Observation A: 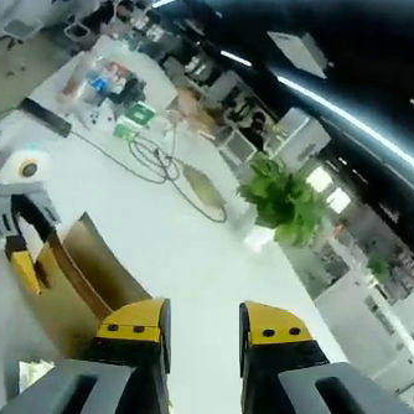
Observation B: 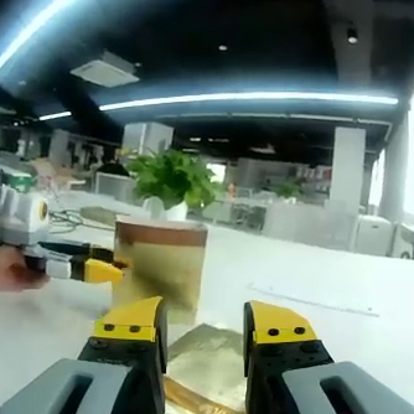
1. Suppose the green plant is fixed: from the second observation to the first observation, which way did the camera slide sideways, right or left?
left
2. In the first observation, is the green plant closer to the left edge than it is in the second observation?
no
